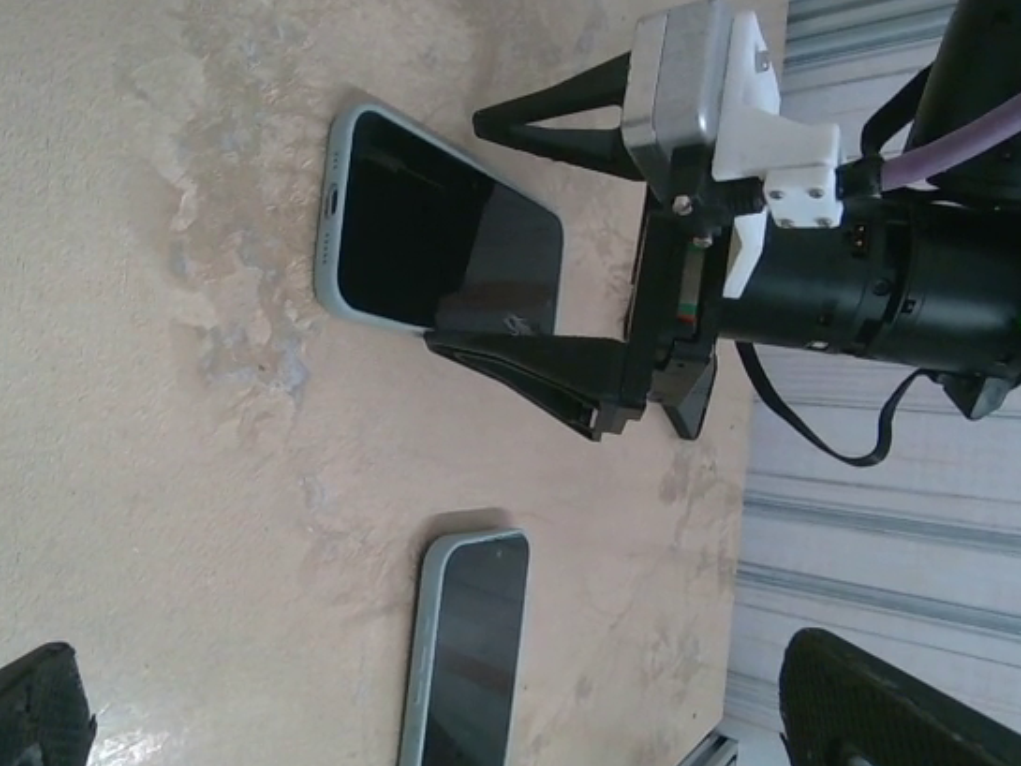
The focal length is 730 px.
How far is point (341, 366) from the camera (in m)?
0.262
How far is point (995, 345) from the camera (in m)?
0.236
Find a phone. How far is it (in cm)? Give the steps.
Location: (433, 244)
Edge pixels: (430, 328), (452, 146)
Size in the image = √((452 − 430)² + (328 − 146)²) = 183 px
Real size ≈ 7.2 cm
Distance from the camera = focal length × real size / size in the image = 730 × 7.2 / 183 = 28.7 cm
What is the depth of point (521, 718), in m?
0.389
